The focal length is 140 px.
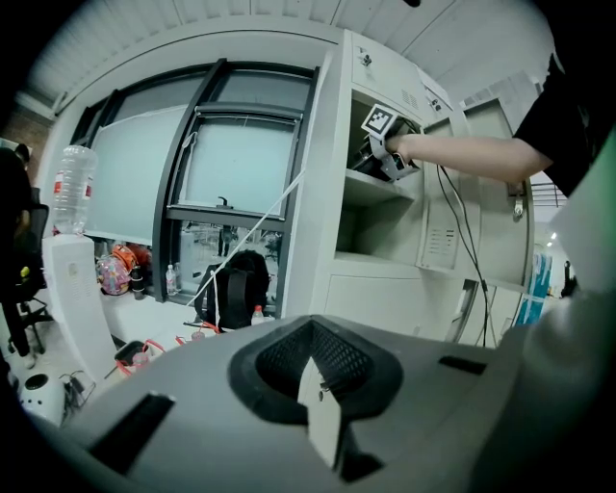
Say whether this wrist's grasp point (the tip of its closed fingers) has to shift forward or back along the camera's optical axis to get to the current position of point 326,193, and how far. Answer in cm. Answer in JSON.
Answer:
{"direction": "forward", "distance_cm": 15.0}

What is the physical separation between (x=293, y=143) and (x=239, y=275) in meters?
0.925

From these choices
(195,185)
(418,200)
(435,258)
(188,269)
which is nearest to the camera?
(435,258)

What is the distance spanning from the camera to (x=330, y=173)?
253 millimetres

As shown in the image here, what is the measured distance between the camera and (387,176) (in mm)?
334

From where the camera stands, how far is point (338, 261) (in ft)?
0.878

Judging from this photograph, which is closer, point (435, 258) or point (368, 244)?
point (435, 258)

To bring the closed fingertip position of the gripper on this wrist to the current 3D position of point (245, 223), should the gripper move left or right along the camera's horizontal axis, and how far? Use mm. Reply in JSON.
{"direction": "left", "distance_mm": 416}

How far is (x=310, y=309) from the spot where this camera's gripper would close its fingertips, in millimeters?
170

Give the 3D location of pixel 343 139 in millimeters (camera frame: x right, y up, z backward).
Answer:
(68, 215, -250)

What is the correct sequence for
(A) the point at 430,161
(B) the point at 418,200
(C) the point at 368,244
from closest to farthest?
(A) the point at 430,161 < (B) the point at 418,200 < (C) the point at 368,244

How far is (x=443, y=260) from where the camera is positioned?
0.874 feet

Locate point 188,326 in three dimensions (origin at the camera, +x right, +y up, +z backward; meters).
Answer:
(-0.725, -0.486, -0.654)

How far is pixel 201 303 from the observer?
572 millimetres

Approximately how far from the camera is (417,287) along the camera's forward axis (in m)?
0.321

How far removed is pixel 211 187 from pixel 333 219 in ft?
3.327

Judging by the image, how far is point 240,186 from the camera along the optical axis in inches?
35.37

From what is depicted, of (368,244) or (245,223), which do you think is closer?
(368,244)

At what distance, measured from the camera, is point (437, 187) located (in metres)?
0.285

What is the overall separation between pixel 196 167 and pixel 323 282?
1205 millimetres

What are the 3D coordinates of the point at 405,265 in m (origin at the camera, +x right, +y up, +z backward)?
(0.240, -0.048, -0.322)

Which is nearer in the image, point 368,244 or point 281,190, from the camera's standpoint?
point 368,244

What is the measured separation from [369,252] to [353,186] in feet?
0.999

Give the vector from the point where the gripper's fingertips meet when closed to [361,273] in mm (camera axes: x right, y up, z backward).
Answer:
(97, -3, -170)

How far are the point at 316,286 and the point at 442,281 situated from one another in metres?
0.406

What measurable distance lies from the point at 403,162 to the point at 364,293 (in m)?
0.297

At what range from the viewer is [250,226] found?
895 mm
